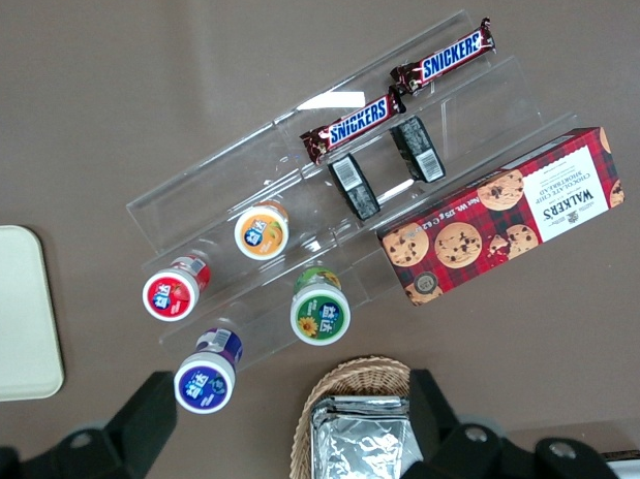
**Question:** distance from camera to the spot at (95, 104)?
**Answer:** approximately 551 mm

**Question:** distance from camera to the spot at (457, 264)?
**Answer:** approximately 425 mm

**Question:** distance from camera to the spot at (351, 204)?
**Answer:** approximately 443 mm

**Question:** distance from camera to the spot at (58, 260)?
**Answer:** approximately 588 mm

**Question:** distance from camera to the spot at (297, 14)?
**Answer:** approximately 536 mm

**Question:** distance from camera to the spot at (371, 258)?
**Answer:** approximately 527 mm

